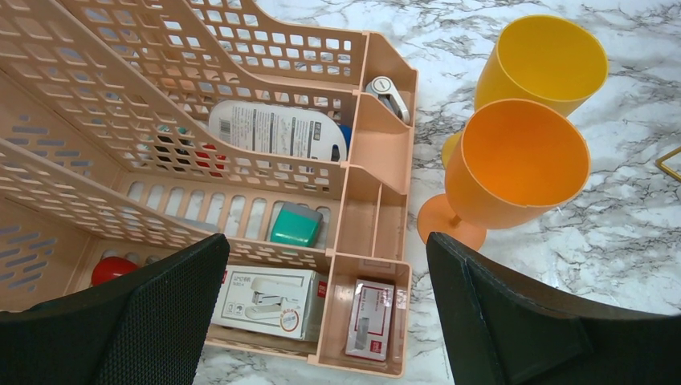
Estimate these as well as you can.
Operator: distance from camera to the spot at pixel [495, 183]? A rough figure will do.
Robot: About 12 in.
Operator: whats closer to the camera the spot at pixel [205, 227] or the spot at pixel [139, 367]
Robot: The spot at pixel [139, 367].
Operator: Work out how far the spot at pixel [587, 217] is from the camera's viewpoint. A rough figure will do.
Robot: About 15 in.
